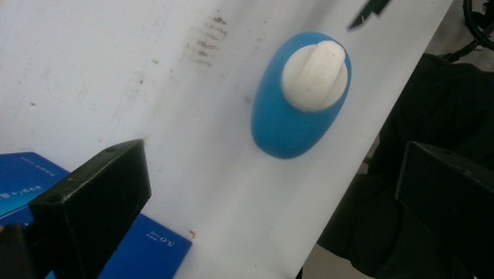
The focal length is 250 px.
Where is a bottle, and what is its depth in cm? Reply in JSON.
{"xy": [297, 99], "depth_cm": 13.0}
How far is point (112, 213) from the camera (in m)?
0.075
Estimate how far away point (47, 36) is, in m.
0.324
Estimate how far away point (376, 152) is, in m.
0.514
